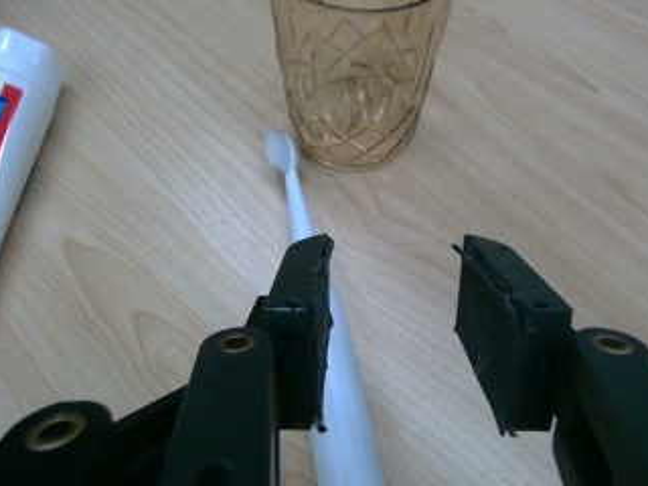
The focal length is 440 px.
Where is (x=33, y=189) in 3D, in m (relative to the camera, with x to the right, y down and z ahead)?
(-0.152, -0.028, 0.240)

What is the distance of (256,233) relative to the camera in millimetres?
225

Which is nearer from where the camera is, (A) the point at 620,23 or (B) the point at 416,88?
(B) the point at 416,88

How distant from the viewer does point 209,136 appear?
251mm

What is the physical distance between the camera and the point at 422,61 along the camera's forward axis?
0.577 ft

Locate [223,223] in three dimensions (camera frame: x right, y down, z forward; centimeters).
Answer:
(-5.1, -1.0, 22.8)

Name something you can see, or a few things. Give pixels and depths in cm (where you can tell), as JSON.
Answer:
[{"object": "amber patterned glass cup", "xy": [361, 77]}, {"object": "white electric toothbrush", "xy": [302, 217], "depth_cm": 22.0}]

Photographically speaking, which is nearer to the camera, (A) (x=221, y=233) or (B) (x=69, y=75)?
(A) (x=221, y=233)

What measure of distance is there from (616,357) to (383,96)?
148mm

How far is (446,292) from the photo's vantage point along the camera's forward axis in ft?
0.681

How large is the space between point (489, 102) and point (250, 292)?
0.177 m

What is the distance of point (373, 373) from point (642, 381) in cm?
14.3

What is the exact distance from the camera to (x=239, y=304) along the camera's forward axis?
20.9cm

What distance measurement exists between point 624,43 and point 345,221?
0.747 ft

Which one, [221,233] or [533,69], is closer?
[221,233]

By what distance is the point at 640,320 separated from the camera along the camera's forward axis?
0.649ft

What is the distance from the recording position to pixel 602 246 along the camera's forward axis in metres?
0.214

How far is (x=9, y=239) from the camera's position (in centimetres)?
22.8
